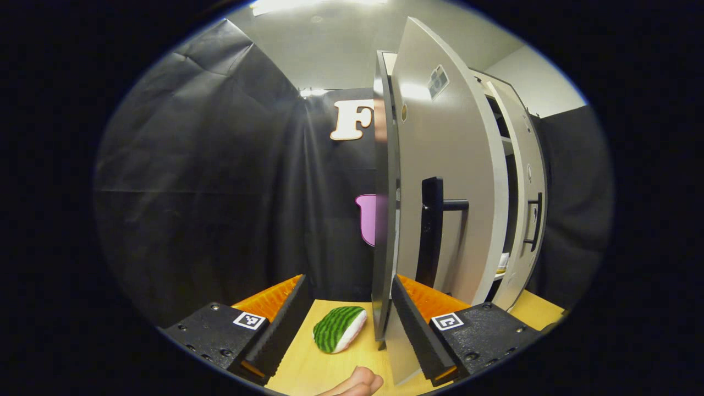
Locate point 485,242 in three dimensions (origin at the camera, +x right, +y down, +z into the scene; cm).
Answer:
(9.4, 3.5, 9.4)

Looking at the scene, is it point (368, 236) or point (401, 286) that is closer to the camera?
point (401, 286)

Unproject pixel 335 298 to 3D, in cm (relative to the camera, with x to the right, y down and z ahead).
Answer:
(-9.7, 67.3, 88.9)

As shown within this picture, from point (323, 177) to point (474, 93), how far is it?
840 mm

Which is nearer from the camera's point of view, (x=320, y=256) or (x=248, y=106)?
(x=248, y=106)

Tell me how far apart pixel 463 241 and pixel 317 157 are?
86.2 cm

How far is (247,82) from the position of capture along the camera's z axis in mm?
374

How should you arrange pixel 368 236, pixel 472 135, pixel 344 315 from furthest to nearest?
pixel 368 236, pixel 344 315, pixel 472 135

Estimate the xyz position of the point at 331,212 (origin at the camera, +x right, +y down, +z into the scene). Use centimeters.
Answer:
(-10.6, 7.3, 89.5)

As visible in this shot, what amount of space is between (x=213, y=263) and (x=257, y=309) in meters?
0.395

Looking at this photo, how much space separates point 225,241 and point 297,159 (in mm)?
571

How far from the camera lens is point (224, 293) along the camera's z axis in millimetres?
317

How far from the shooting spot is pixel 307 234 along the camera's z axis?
0.887 m

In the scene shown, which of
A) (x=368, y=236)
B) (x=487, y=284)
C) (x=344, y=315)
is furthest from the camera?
(x=368, y=236)

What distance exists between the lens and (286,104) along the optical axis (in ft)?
2.234

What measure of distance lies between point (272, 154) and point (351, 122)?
48.5 centimetres

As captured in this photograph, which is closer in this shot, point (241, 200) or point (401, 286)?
point (401, 286)

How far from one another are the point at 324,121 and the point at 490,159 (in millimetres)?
958

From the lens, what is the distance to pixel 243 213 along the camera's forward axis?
1.501 ft

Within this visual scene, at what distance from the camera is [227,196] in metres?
0.389

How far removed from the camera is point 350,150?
0.878m

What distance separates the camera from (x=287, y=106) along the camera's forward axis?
690 millimetres

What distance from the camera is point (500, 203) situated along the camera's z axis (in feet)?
0.271
